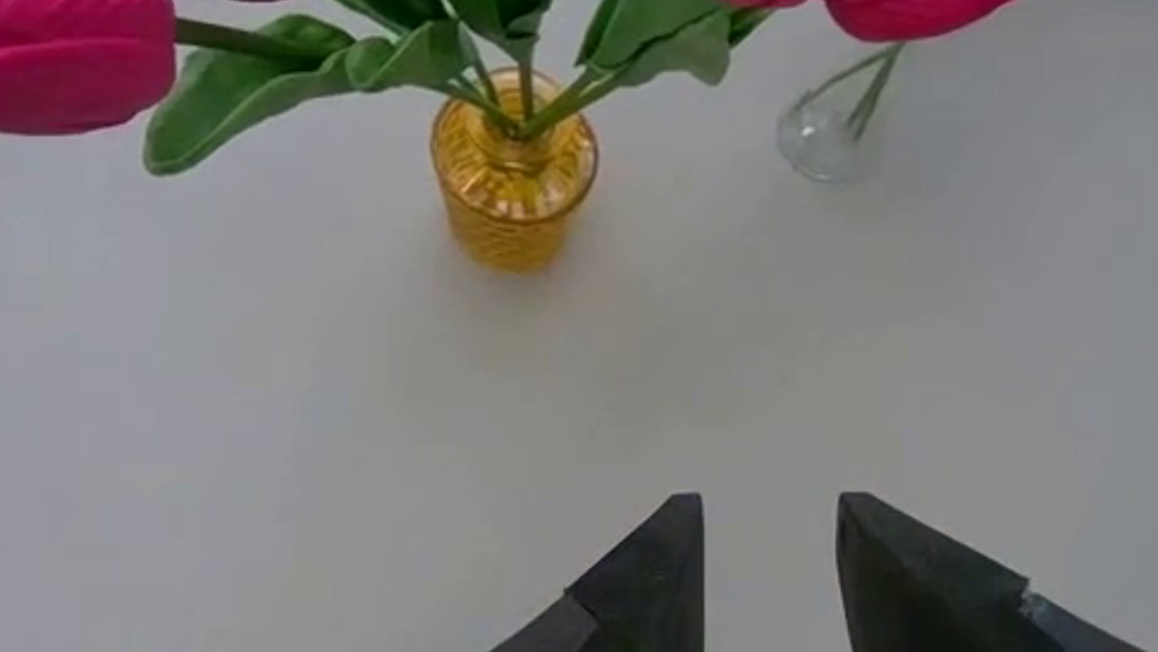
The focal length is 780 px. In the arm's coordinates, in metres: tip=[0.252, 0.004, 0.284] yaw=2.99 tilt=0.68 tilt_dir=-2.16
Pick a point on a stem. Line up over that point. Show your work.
Stem: pixel (292, 51)
Spot straight below the gripper: (527, 592)
Gap right in the picture ≈ -0.081 m
Gap up in the picture ≈ 0.099 m
Picture right, in the arm's axes = (cos(yaw), sin(yaw)) = (cos(2.99), sin(2.99)) = (-0.989, 0.151)
Picture up, in the arm's axes = (-sin(yaw), cos(yaw)) = (-0.151, -0.989)
Move = gap right * picture right + gap up * picture up = -0.081 * (-0.989, 0.151) + 0.099 * (-0.151, -0.989) = (0.065, -0.110) m
Target = tip + move = (0.252, 0.004) + (0.065, -0.110) = (0.317, -0.106) m
Length of the move = sqrt(0.065^2 + (-0.110)^2) = 0.128 m
Lined up before the move (within 0.02 m)? 0.128 >= 0.02, so no
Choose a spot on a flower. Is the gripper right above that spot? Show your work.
Flower: pixel (48, 37)
Spot straight below the gripper: (527, 592)
Gap right in the picture ≈ -0.092 m
Gap up in the picture ≈ 0.055 m
Picture right, in the arm's axes = (cos(yaw), sin(yaw)) = (cos(2.99), sin(2.99)) = (-0.989, 0.151)
Picture up, in the arm's axes = (-sin(yaw), cos(yaw)) = (-0.151, -0.989)
Move = gap right * picture right + gap up * picture up = -0.092 * (-0.989, 0.151) + 0.055 * (-0.151, -0.989) = (0.083, -0.068) m
Target = tip + move = (0.252, 0.004) + (0.083, -0.068) = (0.335, -0.064) m
Length of the move = sqrt(0.083^2 + (-0.068)^2) = 0.107 m
Lined up (within 0.02 m)? 0.107 >= 0.02, so no
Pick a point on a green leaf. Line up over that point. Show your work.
Green leaf: pixel (695, 51)
Spot straight below the gripper: (527, 592)
Gap right in the picture ≈ 0.003 m
Gap up in the picture ≈ 0.117 m
Picture right, in the arm's axes = (cos(yaw), sin(yaw)) = (cos(2.99), sin(2.99)) = (-0.989, 0.151)
Picture up, in the arm's axes = (-sin(yaw), cos(yaw)) = (-0.151, -0.989)
Move = gap right * picture right + gap up * picture up = 0.003 * (-0.989, 0.151) + 0.117 * (-0.151, -0.989) = (-0.021, -0.115) m
Target = tip + move = (0.252, 0.004) + (-0.021, -0.115) = (0.231, -0.111) m
Length of the move = sqrt((-0.021)^2 + (-0.115)^2) = 0.117 m
Lined up before the move (within 0.02 m)? 0.117 >= 0.02, so no
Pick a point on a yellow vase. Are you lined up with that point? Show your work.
Yellow vase: pixel (514, 182)
Spot straight below the gripper: (527, 592)
Gap right in the picture ≈ -0.025 m
Gap up in the picture ≈ 0.169 m
Picture right, in the arm's axes = (cos(yaw), sin(yaw)) = (cos(2.99), sin(2.99)) = (-0.989, 0.151)
Picture up, in the arm's axes = (-sin(yaw), cos(yaw)) = (-0.151, -0.989)
Move = gap right * picture right + gap up * picture up = -0.025 * (-0.989, 0.151) + 0.169 * (-0.151, -0.989) = (-0.001, -0.171) m
Target = tip + move = (0.252, 0.004) + (-0.001, -0.171) = (0.251, -0.167) m
Length of the move = sqrt((-0.001)^2 + (-0.171)^2) = 0.171 m
Lined up (within 0.02 m)? 0.171 >= 0.02, so no
